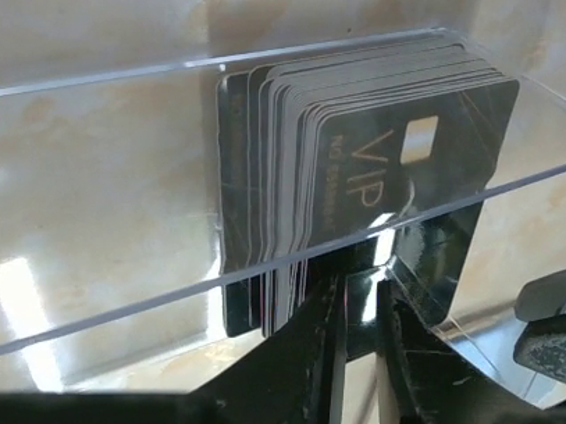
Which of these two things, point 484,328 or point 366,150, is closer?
point 366,150

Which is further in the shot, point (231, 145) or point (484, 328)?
point (484, 328)

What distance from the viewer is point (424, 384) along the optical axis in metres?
0.08

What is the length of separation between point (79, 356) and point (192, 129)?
7.3cm

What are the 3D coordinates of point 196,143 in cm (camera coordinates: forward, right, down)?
(14.4, -2.0, -1.6)

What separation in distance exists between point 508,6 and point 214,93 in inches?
3.36

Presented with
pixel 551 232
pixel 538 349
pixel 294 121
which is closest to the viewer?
pixel 294 121

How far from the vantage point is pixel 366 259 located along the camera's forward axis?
141mm

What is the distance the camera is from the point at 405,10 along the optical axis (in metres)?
0.15

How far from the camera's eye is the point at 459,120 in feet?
0.43

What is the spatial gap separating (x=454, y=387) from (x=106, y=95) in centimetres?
9.0

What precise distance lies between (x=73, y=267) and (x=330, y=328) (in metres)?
0.07

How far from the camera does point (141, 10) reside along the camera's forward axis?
120 mm

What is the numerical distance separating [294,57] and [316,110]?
23 millimetres

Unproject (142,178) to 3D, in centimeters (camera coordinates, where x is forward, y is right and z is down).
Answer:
(14.4, -3.2, -0.8)

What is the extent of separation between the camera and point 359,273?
0.14 metres

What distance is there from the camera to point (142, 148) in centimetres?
13.9

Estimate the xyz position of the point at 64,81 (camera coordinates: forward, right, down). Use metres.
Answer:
(0.122, -0.042, -0.025)

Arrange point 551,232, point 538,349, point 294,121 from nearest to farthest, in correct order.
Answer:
point 294,121 → point 538,349 → point 551,232

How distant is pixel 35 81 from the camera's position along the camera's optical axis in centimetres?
12.0

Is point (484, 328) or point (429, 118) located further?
point (484, 328)

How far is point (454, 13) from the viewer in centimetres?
15.3
